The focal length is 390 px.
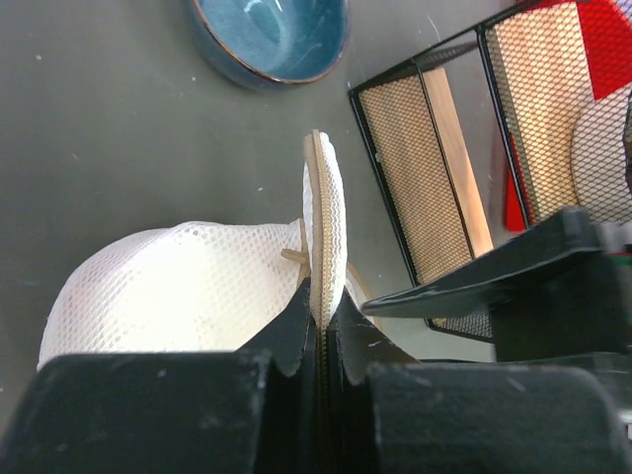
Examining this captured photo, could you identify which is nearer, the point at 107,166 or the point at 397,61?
the point at 107,166

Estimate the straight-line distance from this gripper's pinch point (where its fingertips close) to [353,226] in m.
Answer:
0.27

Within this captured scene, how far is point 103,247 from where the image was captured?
28.0cm

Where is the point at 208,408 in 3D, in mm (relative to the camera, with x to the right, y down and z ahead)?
(-9, 14, 31)

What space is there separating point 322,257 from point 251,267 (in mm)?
137

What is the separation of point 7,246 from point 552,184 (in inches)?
16.17

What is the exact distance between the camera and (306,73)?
0.33 m

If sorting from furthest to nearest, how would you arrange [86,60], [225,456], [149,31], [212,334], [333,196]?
[149,31] > [86,60] > [212,334] > [333,196] > [225,456]

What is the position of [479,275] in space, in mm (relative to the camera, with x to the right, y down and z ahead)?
(76, 18, 184)

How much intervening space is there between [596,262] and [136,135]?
30.2cm

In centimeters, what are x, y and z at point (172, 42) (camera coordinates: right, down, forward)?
(-12.1, -15.9, 31.1)

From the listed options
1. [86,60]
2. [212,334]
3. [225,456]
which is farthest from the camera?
[86,60]

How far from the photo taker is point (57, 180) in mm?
265

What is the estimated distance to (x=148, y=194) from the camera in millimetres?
298

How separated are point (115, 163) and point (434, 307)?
247mm

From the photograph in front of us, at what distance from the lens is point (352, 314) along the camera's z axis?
10.3 cm

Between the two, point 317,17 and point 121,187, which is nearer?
point 121,187

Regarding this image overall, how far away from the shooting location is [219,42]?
266 millimetres

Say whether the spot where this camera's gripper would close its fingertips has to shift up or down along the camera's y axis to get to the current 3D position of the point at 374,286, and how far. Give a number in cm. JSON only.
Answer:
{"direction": "down", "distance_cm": 3.6}

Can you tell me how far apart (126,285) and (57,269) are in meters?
0.08

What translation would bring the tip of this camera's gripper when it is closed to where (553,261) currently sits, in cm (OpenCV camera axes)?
(9.3, -1.0, 0.6)

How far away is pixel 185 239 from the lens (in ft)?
0.78

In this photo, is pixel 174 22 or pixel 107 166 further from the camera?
pixel 174 22

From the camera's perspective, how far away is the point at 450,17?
0.52 m

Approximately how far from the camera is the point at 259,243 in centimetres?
24.4

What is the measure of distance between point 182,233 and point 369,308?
4.83 inches

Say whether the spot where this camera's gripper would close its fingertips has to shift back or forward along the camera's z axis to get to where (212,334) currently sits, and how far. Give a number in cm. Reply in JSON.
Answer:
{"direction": "forward", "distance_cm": 9.0}
